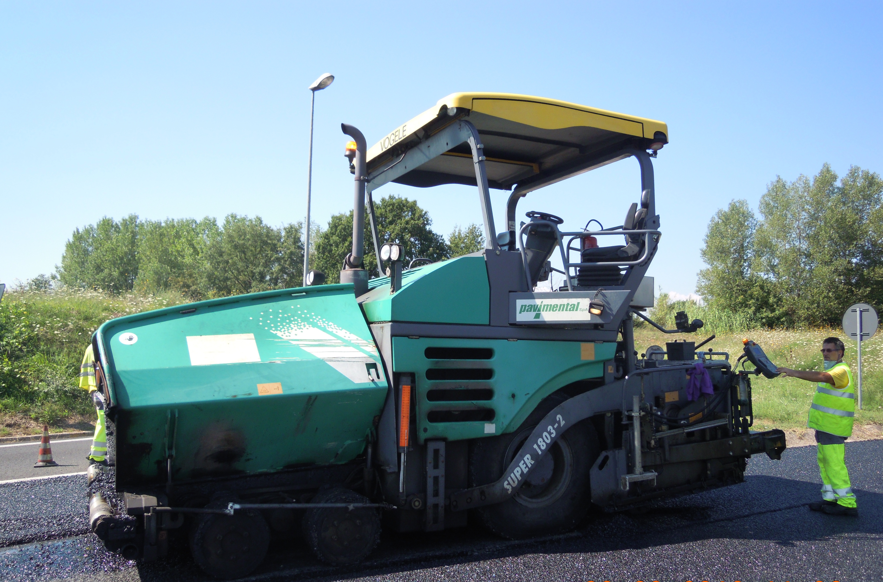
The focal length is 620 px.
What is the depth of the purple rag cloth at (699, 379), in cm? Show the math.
Opposite edges: (695, 363), (695, 401)
Real size: about 30.9 cm
Size in pixels = 401 - 363 = 38 px
Distance = focal length * real size / size in pixels = 620 * 30.9 / 38 = 504.2 cm
